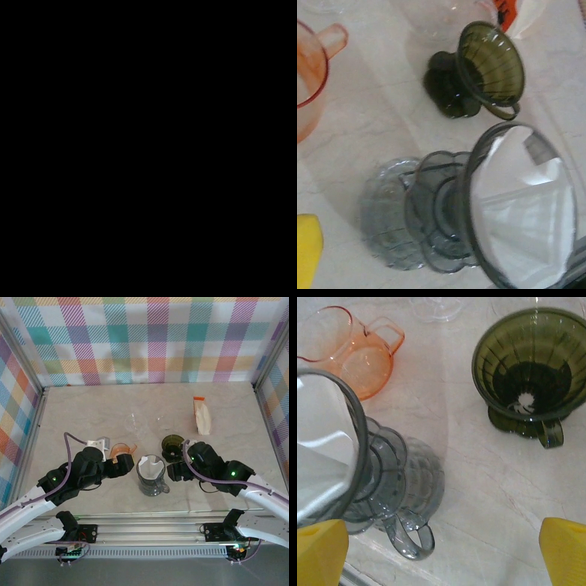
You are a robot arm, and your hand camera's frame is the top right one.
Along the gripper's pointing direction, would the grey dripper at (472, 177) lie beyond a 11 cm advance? No.
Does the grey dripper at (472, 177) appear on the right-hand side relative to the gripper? Yes.
